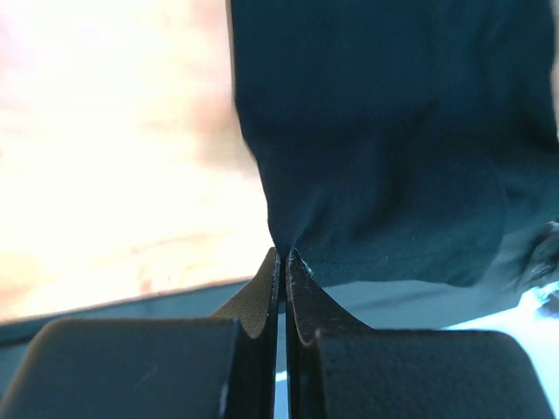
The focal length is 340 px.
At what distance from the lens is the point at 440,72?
0.717 ft

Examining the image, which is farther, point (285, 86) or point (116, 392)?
point (285, 86)

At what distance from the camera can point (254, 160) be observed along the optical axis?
21.2 centimetres

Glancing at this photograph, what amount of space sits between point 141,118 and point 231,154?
0.174 feet

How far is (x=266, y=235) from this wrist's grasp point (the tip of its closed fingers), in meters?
0.096

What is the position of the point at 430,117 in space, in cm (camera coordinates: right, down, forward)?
(9.8, -6.4, 22.9)

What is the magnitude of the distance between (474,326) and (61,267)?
23.7 cm

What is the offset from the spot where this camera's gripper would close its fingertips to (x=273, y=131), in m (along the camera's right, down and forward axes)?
(-0.006, -0.068, 0.053)

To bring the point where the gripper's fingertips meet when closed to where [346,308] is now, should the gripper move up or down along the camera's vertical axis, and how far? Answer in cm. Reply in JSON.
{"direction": "down", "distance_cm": 6.5}

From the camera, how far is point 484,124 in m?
0.243

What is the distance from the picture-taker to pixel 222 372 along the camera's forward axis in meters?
0.031

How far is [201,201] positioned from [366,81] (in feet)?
0.411

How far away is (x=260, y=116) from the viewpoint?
0.646 ft

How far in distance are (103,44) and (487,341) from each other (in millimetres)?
190

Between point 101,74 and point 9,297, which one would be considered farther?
point 9,297

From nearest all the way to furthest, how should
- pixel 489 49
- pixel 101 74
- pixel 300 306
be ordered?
pixel 300 306, pixel 101 74, pixel 489 49

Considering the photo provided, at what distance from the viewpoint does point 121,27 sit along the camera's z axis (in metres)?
0.159

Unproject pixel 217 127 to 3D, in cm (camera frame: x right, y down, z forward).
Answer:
(-3.9, -4.9, 19.5)

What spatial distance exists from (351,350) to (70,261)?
0.741ft

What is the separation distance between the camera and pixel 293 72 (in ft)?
0.624

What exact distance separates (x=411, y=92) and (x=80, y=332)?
0.752ft

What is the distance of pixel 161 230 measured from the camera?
0.217 m

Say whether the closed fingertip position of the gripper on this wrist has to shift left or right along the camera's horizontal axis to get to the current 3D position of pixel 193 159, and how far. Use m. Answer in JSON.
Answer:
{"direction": "left", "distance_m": 0.053}

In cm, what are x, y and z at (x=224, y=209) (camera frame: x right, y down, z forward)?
(-4.0, -0.1, 22.3)

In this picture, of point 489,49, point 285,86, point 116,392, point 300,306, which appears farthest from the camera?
point 489,49

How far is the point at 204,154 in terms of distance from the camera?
0.660 feet
